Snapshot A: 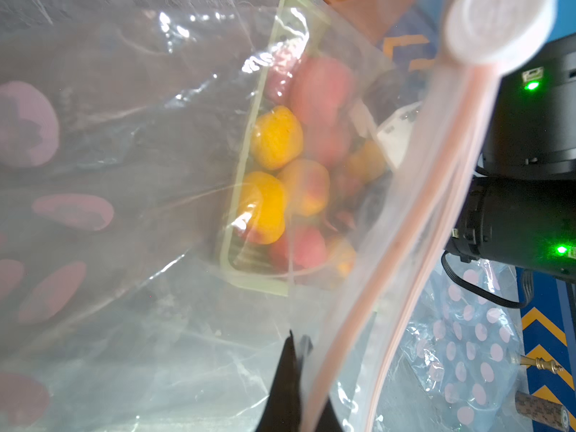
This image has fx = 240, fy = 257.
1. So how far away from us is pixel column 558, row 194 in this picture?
12.7 cm
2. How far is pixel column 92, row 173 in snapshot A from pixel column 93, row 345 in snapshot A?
13.3 cm
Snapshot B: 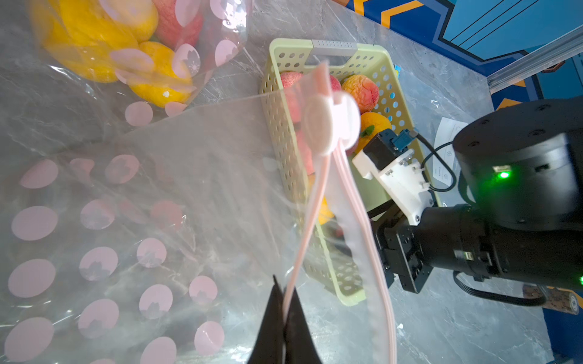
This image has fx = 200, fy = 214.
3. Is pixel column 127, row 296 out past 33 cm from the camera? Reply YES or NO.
NO
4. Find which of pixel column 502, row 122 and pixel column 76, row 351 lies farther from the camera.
Pixel column 76, row 351
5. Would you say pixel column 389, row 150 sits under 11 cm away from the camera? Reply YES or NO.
NO
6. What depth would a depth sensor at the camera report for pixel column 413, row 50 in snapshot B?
51.2 cm
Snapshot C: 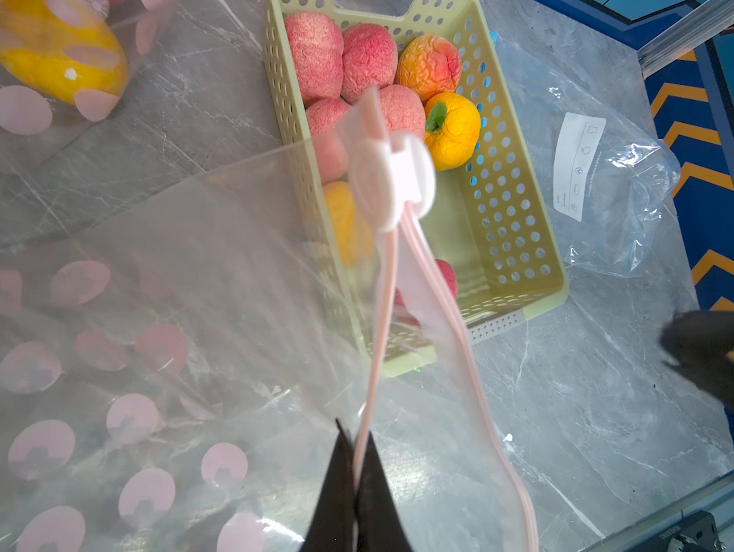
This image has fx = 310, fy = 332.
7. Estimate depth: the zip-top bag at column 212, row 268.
23.8 cm
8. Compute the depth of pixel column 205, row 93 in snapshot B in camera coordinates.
28.4 cm
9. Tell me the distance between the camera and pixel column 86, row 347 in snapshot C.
19.9 cm
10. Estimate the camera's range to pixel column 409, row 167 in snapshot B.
21.0 cm
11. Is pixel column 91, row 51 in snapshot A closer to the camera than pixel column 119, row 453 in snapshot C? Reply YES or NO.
NO
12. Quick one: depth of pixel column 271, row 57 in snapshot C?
25.2 cm
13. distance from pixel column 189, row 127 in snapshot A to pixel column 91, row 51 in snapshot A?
10.2 cm
